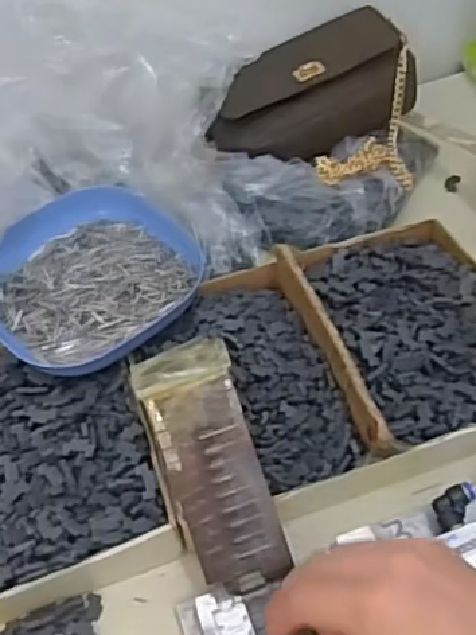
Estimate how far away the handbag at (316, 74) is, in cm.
61.9
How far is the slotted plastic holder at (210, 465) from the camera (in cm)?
41.8
